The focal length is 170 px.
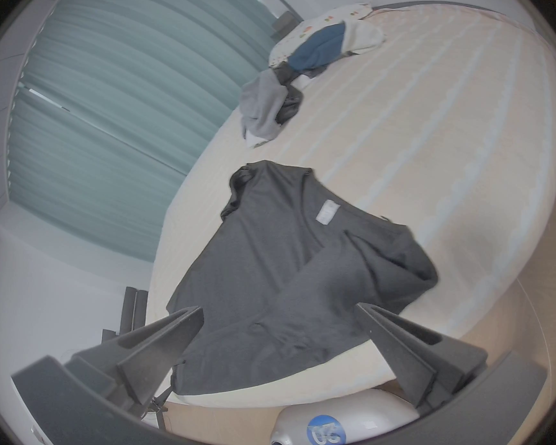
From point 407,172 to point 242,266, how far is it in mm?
285

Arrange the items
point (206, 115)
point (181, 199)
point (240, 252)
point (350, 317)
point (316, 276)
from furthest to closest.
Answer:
point (206, 115) > point (181, 199) > point (240, 252) > point (316, 276) > point (350, 317)

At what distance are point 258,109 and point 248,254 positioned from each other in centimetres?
34.5

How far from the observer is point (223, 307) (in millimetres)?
280

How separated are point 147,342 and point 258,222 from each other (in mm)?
265

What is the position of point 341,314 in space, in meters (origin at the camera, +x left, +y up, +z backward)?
(-0.063, -0.090, -0.145)

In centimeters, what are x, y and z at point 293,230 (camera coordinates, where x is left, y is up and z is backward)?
(-2.3, -1.1, -24.2)

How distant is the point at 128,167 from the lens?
1.252 metres

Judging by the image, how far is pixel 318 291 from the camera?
17.2 centimetres

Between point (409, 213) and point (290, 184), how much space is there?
18.6 cm

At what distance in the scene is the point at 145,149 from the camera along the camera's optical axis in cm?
122.8

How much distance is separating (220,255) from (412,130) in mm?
407

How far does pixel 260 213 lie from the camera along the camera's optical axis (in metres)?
0.312

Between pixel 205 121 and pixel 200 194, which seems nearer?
pixel 200 194

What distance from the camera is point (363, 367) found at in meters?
0.120

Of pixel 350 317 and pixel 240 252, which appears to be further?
pixel 240 252

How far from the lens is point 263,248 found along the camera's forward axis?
26.9cm

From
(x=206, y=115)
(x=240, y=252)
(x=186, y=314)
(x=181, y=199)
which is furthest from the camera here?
(x=206, y=115)

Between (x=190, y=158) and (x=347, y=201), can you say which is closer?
(x=347, y=201)

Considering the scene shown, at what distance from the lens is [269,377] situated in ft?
0.546

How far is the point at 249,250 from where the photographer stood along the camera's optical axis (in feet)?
0.957

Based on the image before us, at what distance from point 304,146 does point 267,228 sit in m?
0.175

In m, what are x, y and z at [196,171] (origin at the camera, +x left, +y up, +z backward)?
(0.543, 0.342, -1.023)
